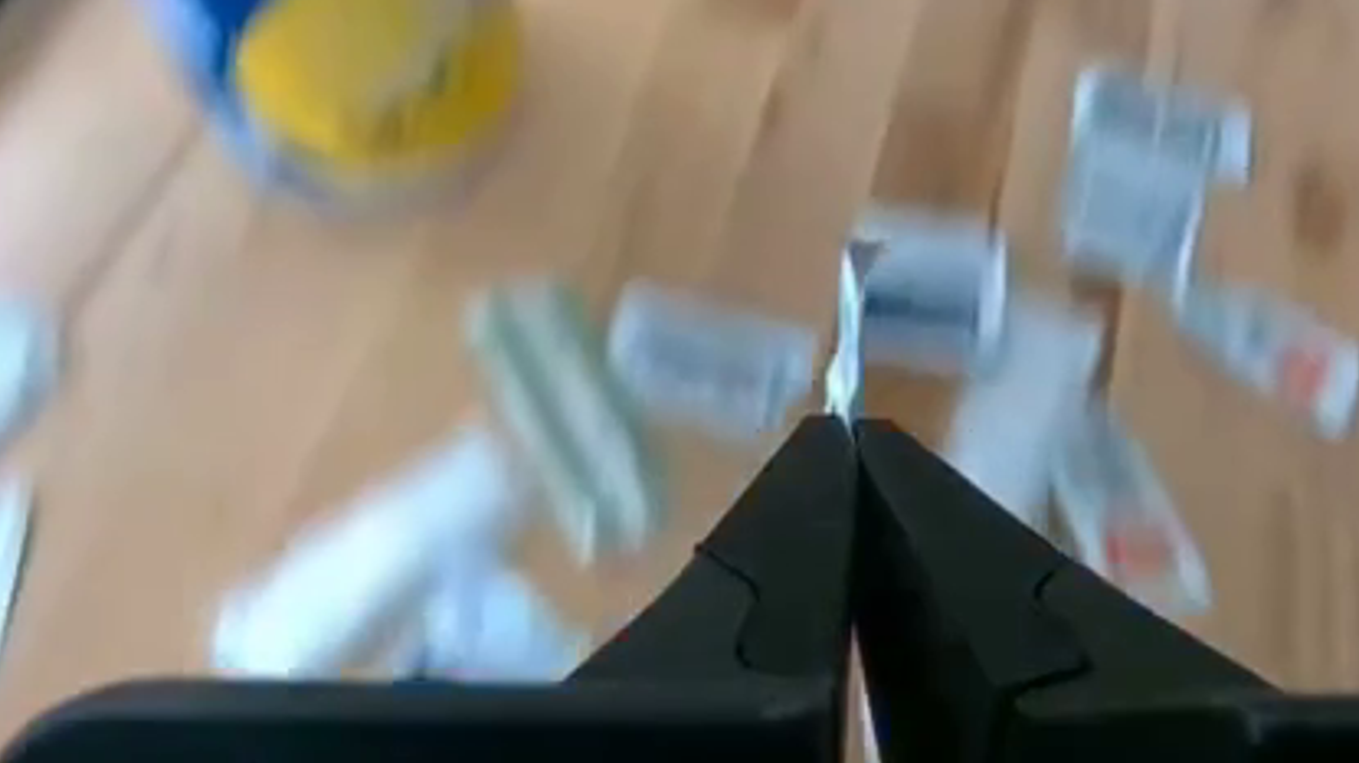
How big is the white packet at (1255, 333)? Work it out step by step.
Actual span ≈ 6.0 cm
Edge pixels: (1193, 292), (1357, 401)
Span in pixels = sqrt((1357 - 1193)^2 + (401 - 292)^2) = 197 px
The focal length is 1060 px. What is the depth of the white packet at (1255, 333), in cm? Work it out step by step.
Distance from the camera = focal length * actual span / span in pixels = 1060 * 6.0 / 197 = 32.3 cm
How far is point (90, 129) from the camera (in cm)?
36.2
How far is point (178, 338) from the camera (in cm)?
32.5
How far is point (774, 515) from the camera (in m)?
0.081
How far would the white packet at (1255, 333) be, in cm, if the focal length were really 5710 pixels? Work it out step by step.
Distance from the camera = focal length * actual span / span in pixels = 5710 * 6.0 / 197 = 173.9 cm
